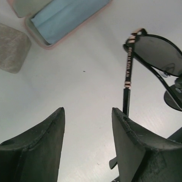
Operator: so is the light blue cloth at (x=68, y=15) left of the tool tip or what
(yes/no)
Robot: Yes.
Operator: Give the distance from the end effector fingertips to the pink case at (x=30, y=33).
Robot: Approximately 0.209 m.
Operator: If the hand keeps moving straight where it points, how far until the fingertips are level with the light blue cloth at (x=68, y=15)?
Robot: Approximately 0.212 m.
